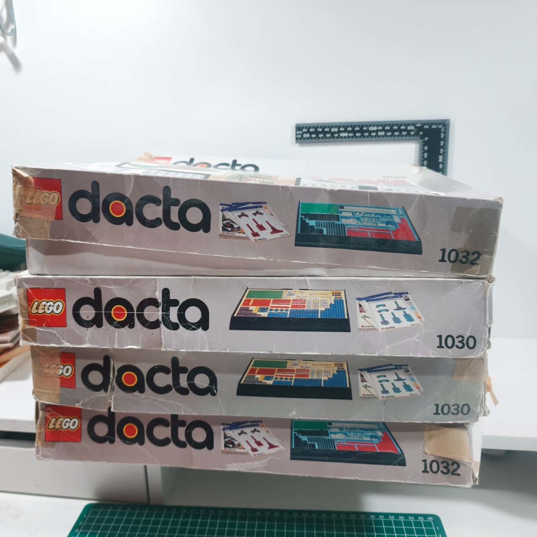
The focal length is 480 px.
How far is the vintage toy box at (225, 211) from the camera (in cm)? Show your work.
Endpoints: (14, 217), (498, 220)
Actual size ≈ 51.4 cm
Size in pixels = √((498 − 14)² + (220 − 217)²) = 484 px
Depth = focal length × actual size ÷ size in pixels = 480 × 51.4 ÷ 484 = 51.0 cm
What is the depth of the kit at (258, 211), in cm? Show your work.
Endpoints: (15, 217), (501, 220)
Actual size ≈ 51.6 cm
Size in pixels = √((501 − 15)² + (220 − 217)²) = 486 px
Depth = focal length × actual size ÷ size in pixels = 480 × 51.6 ÷ 486 = 51.0 cm
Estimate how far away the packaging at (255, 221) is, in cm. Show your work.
Endpoints: (15, 218), (501, 221)
Actual size ≈ 51.6 cm
Size in pixels = √((501 − 15)² + (221 − 218)²) = 486 px
Depth = focal length × actual size ÷ size in pixels = 480 × 51.6 ÷ 486 = 51.0 cm
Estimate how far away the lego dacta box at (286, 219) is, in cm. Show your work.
Endpoints: (15, 216), (499, 219)
Actual size ≈ 51.4 cm
Size in pixels = √((499 − 15)² + (219 − 216)²) = 484 px
Depth = focal length × actual size ÷ size in pixels = 480 × 51.4 ÷ 484 = 51.0 cm
